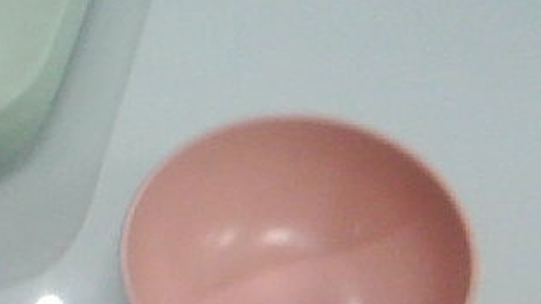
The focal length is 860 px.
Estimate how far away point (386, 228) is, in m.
0.375
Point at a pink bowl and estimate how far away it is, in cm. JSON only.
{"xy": [301, 262], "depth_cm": 38.2}
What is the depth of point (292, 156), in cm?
37.8
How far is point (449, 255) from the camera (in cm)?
34.3
